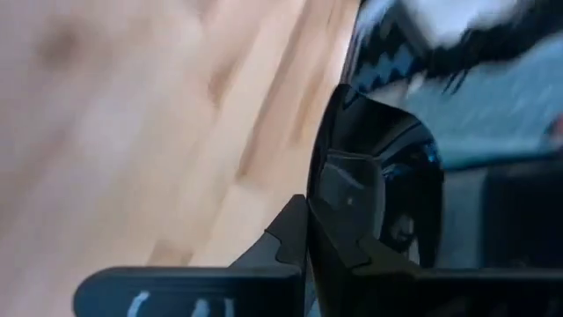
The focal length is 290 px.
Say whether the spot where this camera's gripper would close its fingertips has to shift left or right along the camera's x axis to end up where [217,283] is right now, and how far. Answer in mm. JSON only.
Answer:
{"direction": "left", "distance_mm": 18}

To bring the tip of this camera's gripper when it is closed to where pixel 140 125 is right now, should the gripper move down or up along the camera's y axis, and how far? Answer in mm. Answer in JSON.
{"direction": "up", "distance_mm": 44}

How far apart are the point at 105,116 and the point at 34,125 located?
0.121 feet

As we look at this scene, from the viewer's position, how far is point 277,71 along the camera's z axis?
299 mm

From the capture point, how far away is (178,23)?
0.781ft

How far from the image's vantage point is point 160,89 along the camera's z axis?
216 mm

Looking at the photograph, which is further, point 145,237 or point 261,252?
point 145,237

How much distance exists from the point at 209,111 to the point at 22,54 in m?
0.119

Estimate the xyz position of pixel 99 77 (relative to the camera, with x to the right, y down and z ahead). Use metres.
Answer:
(-0.124, -0.057, 0.191)

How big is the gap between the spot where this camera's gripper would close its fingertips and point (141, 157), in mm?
144

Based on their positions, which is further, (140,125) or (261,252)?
(140,125)

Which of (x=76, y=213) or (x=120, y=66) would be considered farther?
(x=120, y=66)

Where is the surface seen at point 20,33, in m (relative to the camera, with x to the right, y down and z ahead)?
(-0.156, -0.075, 0.168)

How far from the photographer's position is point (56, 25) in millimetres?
180

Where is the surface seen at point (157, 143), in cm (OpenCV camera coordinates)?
(-9.2, -1.3, 20.8)

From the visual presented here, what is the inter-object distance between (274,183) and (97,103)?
153 millimetres

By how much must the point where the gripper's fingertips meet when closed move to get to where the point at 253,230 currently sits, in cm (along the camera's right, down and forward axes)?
(-3.6, 4.1, 13.8)

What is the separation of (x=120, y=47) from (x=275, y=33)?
0.534ft

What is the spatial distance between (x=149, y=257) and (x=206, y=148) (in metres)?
0.090

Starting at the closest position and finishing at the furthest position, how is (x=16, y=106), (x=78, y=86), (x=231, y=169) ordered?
(x=16, y=106), (x=78, y=86), (x=231, y=169)

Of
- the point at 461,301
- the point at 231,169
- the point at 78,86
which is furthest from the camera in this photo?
the point at 231,169

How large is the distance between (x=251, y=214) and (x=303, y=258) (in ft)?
0.625

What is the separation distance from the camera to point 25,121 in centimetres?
16.3

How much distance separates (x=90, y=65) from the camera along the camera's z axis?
0.188 metres

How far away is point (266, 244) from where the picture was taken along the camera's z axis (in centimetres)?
6.6

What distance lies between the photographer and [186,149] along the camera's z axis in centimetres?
22.1

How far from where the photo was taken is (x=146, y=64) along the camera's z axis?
21.3cm
